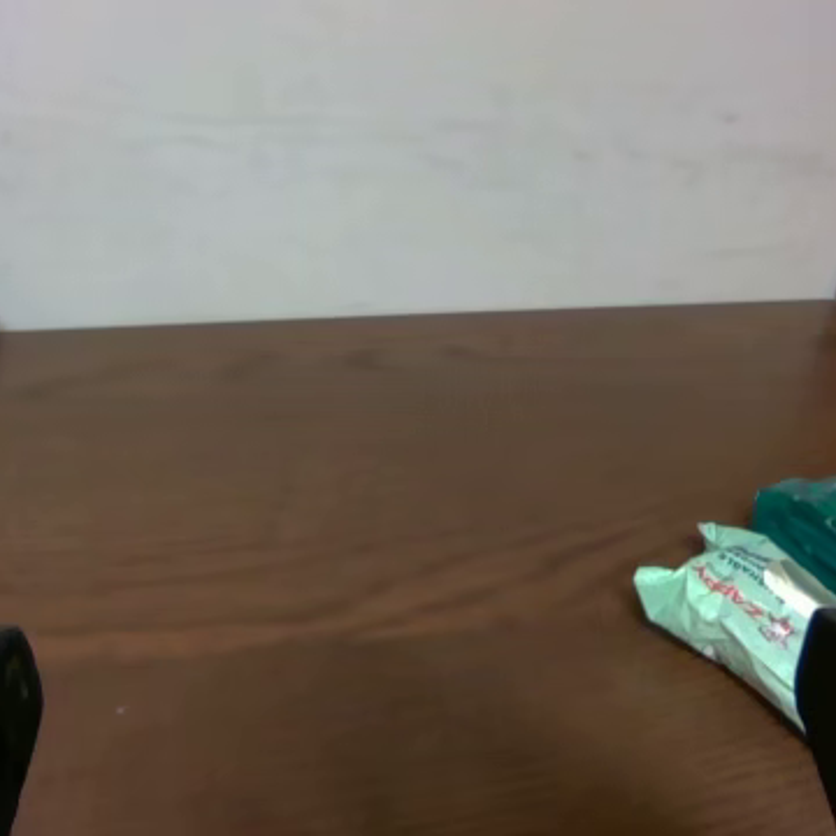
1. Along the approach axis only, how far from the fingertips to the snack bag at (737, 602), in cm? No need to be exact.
In the pointing direction, the distance still to close between the jaws and the snack bag at (737, 602) is 18 centimetres.
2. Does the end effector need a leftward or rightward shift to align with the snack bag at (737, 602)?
Compared with the jaws, the snack bag at (737, 602) is off to the right.
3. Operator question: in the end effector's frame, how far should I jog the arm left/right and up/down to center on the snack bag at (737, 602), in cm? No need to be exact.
Aligning the claw with the snack bag at (737, 602) in gripper coordinates takes 14 centimetres right and 13 centimetres down.
